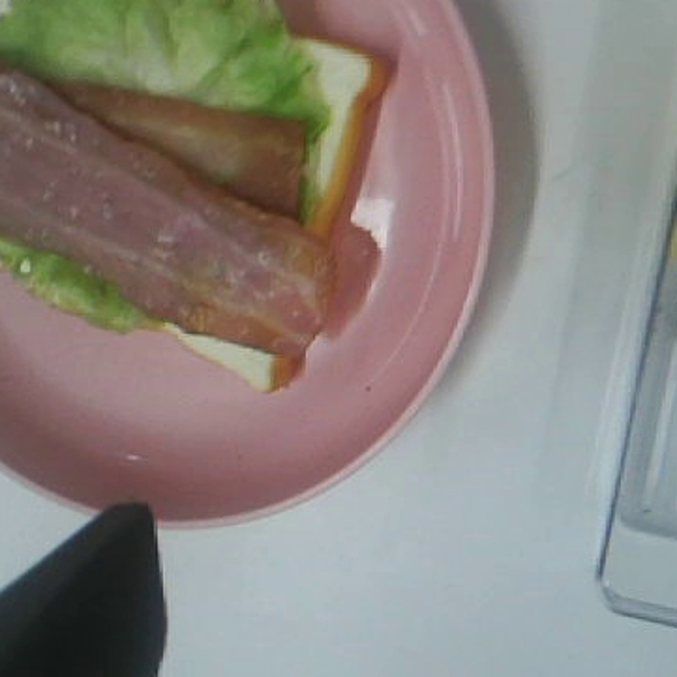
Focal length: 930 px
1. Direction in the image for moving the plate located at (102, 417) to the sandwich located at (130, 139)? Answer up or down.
Up
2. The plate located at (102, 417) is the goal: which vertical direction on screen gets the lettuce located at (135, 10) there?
Down
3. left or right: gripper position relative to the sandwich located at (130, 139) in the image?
Right
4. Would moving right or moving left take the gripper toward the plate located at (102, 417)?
Left
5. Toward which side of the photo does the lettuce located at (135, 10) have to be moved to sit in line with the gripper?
Right
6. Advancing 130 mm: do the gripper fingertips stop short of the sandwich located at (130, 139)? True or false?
True
